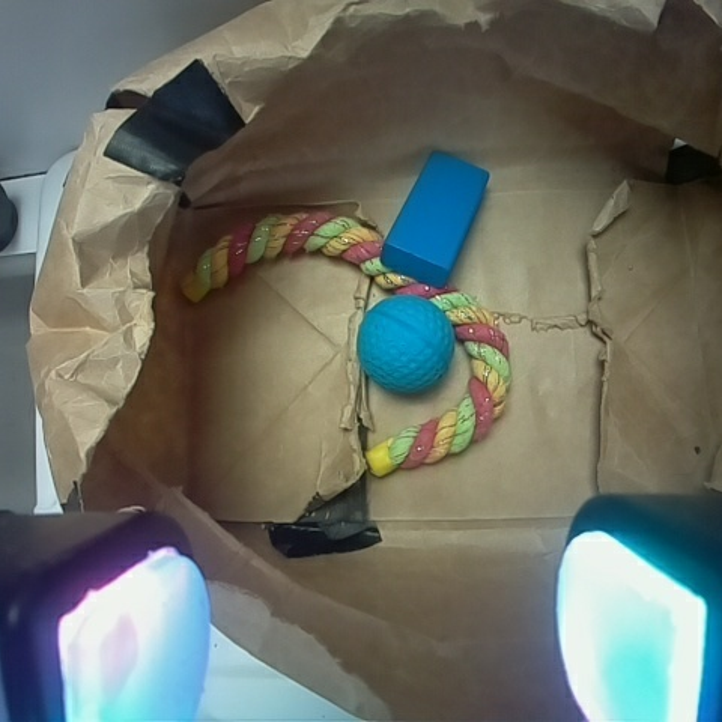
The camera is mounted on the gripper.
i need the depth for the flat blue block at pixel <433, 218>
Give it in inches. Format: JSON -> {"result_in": 8.3}
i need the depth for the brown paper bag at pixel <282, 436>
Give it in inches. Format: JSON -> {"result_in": 9.1}
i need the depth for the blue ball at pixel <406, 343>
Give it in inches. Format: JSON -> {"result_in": 7.5}
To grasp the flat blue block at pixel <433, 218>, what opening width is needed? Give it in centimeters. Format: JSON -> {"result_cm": 3.0}
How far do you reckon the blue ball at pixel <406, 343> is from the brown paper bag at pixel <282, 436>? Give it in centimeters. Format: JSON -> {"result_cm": 7.9}
